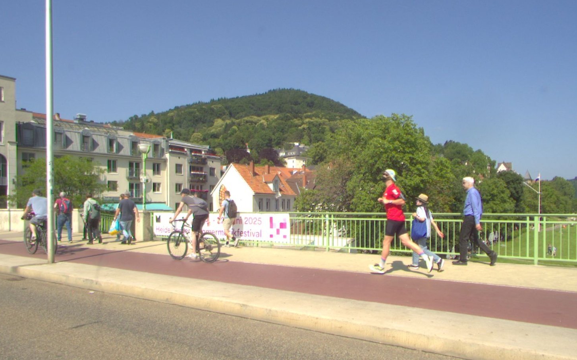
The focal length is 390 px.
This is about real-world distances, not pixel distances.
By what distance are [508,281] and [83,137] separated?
5226cm

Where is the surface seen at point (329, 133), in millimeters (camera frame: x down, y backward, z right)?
(-4176, -36878, 3894)

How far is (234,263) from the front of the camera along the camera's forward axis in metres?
8.96

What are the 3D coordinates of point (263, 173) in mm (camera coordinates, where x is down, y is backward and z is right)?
(-995, -59427, -3700)

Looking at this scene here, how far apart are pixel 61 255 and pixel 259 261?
5.60 metres

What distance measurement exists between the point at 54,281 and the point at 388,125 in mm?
28618

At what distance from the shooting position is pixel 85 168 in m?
40.5

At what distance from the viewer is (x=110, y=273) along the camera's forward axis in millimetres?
7788

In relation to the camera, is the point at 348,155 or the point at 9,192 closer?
the point at 348,155

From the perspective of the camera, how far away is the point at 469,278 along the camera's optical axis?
22.7 feet

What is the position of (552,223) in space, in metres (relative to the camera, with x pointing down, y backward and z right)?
(0.85, -7.84, 5.41)

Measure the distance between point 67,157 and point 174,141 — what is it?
21.7 m

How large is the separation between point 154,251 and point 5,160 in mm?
41035

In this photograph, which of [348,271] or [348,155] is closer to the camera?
[348,271]

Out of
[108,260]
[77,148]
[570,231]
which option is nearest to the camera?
[570,231]

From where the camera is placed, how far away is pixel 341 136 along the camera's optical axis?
37774 mm

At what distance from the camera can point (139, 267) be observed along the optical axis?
334 inches

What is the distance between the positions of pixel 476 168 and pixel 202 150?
1585 inches

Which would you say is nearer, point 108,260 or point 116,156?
point 108,260

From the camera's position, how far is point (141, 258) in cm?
974

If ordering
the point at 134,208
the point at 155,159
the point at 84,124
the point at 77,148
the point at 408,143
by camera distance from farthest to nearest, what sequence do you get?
the point at 84,124, the point at 155,159, the point at 77,148, the point at 408,143, the point at 134,208

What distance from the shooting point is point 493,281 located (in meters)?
6.61

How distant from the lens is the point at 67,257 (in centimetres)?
1006
